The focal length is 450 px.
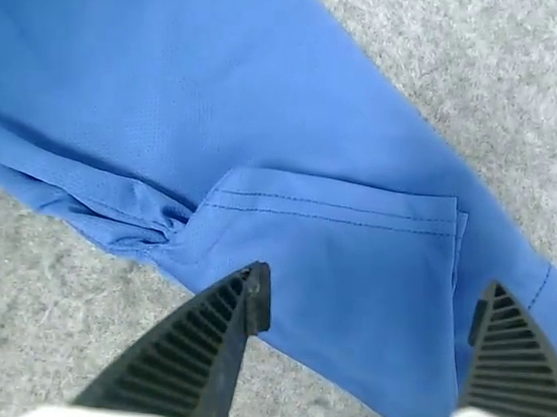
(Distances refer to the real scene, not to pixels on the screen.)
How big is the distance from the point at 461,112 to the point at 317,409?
153 mm

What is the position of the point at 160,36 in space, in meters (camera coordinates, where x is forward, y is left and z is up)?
(0.187, 0.048, 0.070)

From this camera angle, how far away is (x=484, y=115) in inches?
8.47

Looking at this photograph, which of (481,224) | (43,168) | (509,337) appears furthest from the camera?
(481,224)

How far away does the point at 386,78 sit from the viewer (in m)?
0.206

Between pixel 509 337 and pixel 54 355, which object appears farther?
pixel 54 355

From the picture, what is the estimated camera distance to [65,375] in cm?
18.6

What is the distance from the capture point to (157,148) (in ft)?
0.618

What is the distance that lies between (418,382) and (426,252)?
55mm

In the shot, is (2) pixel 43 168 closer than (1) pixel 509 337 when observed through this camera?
No

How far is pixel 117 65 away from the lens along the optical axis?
18.5cm

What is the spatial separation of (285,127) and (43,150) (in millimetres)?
95

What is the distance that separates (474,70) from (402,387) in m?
0.150

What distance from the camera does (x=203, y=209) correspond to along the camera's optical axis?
0.576 feet

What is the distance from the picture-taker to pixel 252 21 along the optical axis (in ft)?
0.634

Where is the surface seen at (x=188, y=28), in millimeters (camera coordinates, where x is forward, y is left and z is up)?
(189, 37, 75)

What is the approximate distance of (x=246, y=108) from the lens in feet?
0.637

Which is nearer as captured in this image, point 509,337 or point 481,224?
point 509,337

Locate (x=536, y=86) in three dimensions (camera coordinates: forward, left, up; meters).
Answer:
(0.220, -0.128, 0.061)

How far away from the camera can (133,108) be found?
18.6 cm

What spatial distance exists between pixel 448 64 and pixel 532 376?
0.165 m

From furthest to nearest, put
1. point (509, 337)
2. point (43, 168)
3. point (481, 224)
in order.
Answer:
point (481, 224), point (43, 168), point (509, 337)
